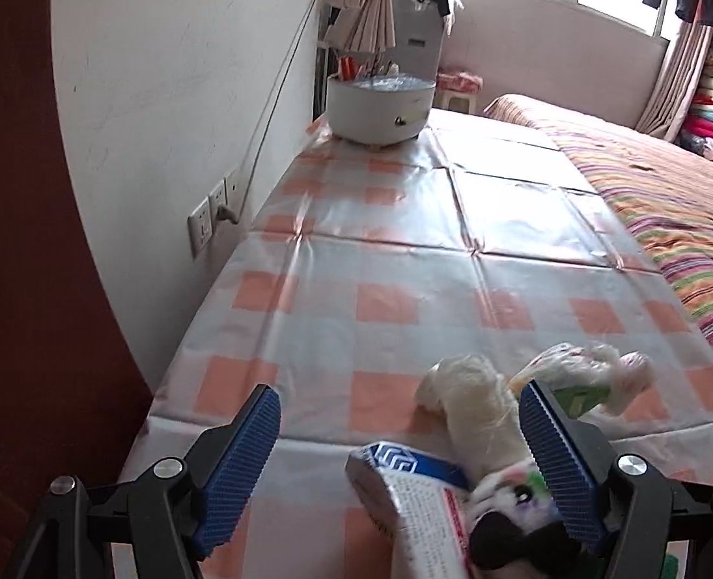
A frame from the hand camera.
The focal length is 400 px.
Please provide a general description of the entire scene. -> A gripper with two ridged blue pads is positioned over a long surface covered with a glossy orange and white checked cloth. A printed carton and crumpled plastic bags lie near the gripper, while a round white container stands at the far end. A bed with a striped cover is on the right, and wall sockets are visible on the left.
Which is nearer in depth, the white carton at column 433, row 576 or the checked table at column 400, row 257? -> white carton
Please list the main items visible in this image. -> Carton, plastic bags, covered table, round white container, bed, wall sockets
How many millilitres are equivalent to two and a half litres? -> 2,500 millilitres
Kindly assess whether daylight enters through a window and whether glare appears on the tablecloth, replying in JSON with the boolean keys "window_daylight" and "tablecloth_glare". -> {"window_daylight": true, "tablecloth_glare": true}
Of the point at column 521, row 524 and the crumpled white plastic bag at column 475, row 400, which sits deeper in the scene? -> crumpled white plastic bag
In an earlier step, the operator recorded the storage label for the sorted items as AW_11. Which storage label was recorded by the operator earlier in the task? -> AW_11
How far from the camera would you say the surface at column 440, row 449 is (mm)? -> 250
